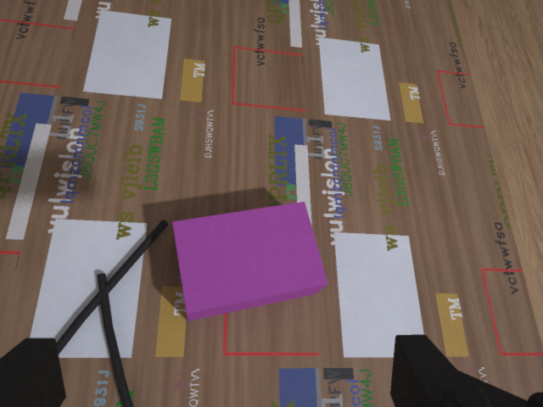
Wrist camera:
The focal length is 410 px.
**Could you work out how far sideways the hand must move to line up with the point at (187, 114), in centimetres? Round it.**
left by 5

**Could you work out how far sideways the hand must move to line up with the point at (101, 183), in centimetres? Round it.**
left by 9

**The point at (248, 148), the block: which is nearer to the fingertips?**
block

